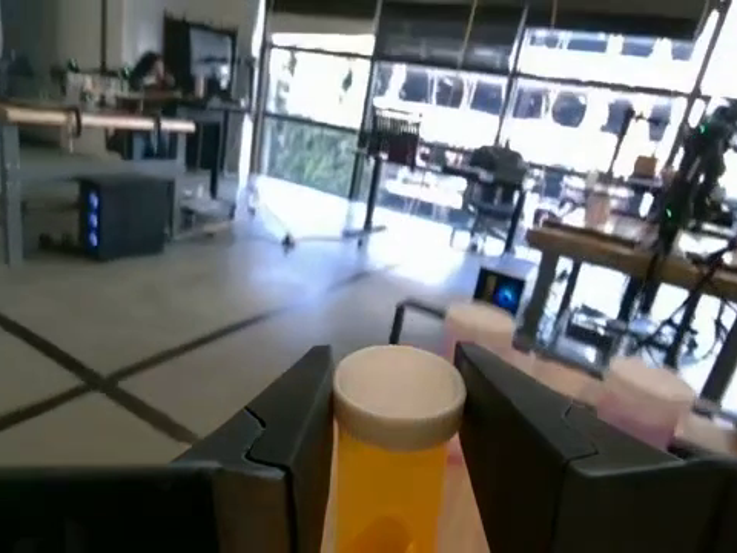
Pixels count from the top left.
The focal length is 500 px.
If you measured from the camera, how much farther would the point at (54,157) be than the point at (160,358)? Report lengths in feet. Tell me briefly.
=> 3.4 feet.
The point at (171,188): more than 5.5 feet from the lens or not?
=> Yes
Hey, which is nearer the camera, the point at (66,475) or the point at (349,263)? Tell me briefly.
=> The point at (66,475), it seems.
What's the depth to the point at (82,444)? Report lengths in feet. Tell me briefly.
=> 4.8 feet.
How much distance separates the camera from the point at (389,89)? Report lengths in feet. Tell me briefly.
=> Approximately 14.3 feet.
